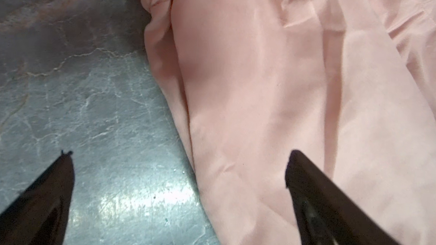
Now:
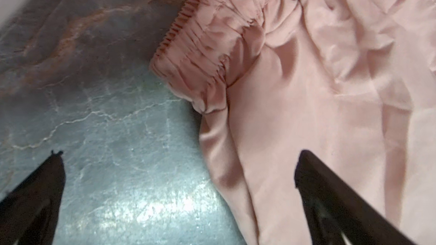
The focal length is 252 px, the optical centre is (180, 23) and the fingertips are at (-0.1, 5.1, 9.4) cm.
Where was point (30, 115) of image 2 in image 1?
[42, 47]
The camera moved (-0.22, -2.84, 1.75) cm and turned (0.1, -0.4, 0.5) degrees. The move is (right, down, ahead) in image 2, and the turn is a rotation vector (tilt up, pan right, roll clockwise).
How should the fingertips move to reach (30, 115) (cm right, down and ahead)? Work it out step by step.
Match in image 1: (42, 47)
Lens distortion: small
With the camera's turn undone = (42, 47) rotated by (-0.1, 0.4, -0.5) degrees = (44, 49)
Parallax in y = 49 - 115 = -66 px
Pixels from centre = 49 - 23 = 26 px
Depth = (focal length × move down - pixels from centre × move ahead) / parallax = (252 × (-2.84) - 26 × 1.75) / (-66) = (-715.68 - 45.5) / (-66) = -761.18 / (-66) = 11.5 cm
Right of the camera ≈ -6.9 cm
Down from the camera ≈ 3.9 cm
From the fingertips = (right, down, depth) - fingertips = (-6.9, 3.9, 11.5) - (-0.1, 5.1, 9.4) = (-6.8, -1.2, 2.1) cm
Would closing now pinch that exact spot? no
